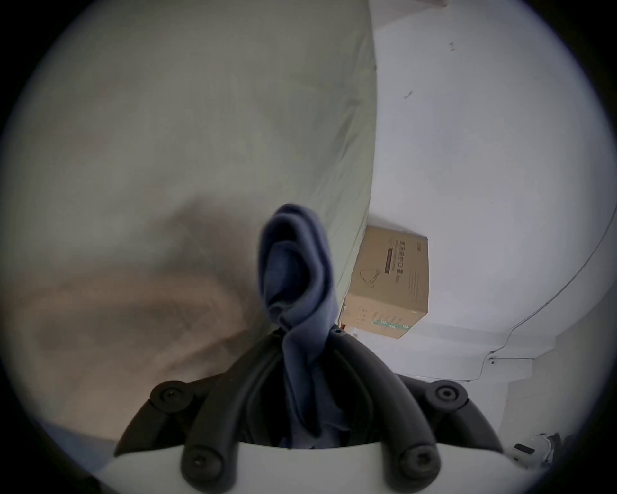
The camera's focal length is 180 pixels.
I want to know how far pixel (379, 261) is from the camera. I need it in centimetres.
The camera is separated from pixel (379, 261) by 112.9 cm.
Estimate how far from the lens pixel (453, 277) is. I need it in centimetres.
The camera sees pixel (453, 277) at a depth of 132.2 cm.
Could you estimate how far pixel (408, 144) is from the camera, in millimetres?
Measured from the camera, pixel (408, 144) is 807 mm away.
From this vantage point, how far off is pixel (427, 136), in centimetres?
Pixel (427, 136) appears at a camera distance of 72.1 cm.
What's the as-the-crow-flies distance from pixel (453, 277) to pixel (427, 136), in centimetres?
Pixel (453, 277) and pixel (427, 136) sit about 125.9 cm from each other.
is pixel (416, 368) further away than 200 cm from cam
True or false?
true
